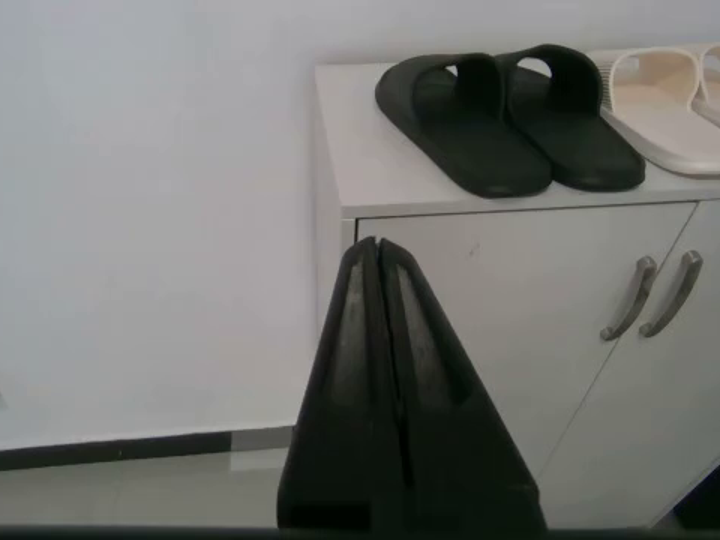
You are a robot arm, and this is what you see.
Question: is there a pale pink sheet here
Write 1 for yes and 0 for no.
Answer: 0

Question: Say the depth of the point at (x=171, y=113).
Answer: 50.5 cm

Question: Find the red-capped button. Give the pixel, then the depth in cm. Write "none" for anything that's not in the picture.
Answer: none

